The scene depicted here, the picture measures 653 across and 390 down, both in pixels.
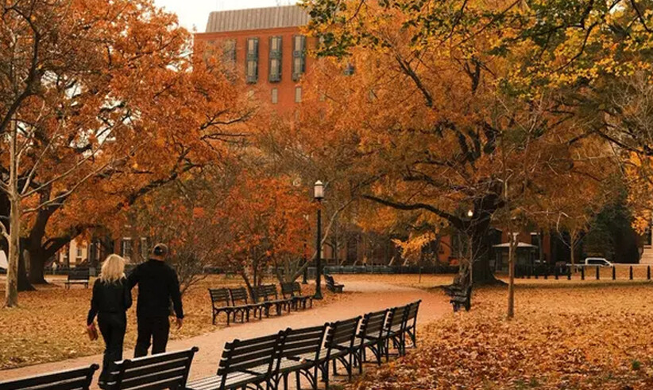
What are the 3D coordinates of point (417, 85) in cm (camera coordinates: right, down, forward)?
(400, -480, 3544)

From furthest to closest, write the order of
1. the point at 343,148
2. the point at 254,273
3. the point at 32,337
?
the point at 343,148 > the point at 254,273 > the point at 32,337

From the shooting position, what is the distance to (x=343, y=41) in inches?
511

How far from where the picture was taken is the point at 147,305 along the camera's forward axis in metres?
10.5

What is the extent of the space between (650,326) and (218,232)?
1324 cm

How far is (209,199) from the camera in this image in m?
30.8

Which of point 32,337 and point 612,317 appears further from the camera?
point 612,317

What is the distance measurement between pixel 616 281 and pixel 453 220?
1477 centimetres

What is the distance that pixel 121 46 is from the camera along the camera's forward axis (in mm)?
30375

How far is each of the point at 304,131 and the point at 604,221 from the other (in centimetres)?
4672

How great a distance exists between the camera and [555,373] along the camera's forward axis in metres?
11.2

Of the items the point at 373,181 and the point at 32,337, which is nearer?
the point at 32,337

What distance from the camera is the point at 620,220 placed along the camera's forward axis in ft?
243

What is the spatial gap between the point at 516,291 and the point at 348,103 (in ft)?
37.7

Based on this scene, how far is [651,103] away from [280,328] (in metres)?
15.1

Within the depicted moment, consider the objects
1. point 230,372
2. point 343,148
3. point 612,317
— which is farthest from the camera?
point 343,148

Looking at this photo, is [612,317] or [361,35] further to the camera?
[612,317]

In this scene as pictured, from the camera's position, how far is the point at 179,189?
36188 mm

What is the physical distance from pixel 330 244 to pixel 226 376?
69153 mm

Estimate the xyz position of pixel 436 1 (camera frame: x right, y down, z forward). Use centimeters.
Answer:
(173, -305, 1270)

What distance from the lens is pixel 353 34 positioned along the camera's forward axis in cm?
1375

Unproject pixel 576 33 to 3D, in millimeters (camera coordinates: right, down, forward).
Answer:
(4345, -2811, 14023)

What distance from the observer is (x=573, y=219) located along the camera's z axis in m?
41.0
